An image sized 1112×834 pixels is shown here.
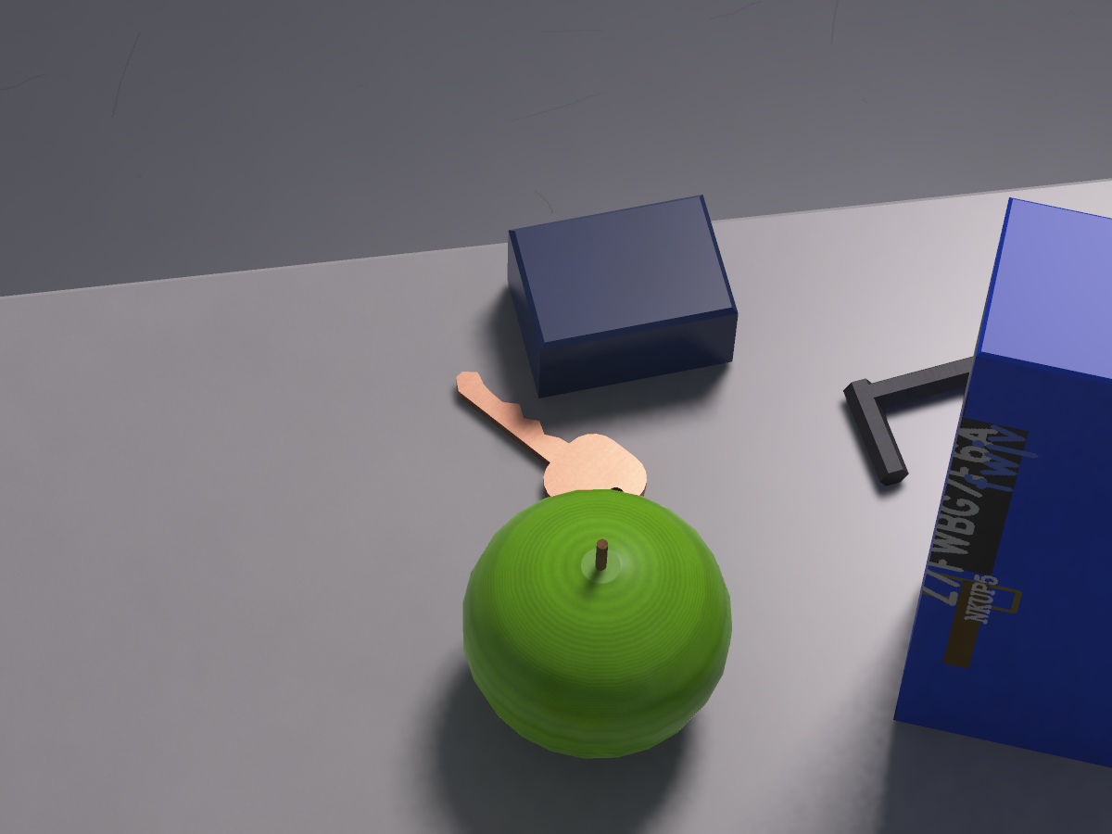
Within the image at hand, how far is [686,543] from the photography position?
872 mm

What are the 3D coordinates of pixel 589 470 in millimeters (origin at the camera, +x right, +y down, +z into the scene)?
(8, 13, 933)

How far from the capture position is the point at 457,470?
3.072ft

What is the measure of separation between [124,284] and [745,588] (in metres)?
0.17

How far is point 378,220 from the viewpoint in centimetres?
178.4

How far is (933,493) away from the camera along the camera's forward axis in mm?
936

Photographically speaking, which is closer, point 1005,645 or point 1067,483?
point 1067,483

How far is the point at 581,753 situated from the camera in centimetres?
87.6

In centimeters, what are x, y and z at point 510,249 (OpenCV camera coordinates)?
(-1.1, -4.0, 94.6)

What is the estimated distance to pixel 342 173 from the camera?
179.6 centimetres

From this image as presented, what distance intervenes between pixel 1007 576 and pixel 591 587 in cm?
9.2

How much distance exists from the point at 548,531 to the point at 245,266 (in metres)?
0.92

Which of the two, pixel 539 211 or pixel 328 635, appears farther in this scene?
pixel 539 211

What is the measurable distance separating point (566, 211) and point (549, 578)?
937 mm

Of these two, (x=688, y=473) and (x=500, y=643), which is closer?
(x=500, y=643)

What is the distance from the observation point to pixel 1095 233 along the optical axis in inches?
30.51

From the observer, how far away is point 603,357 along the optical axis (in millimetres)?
935
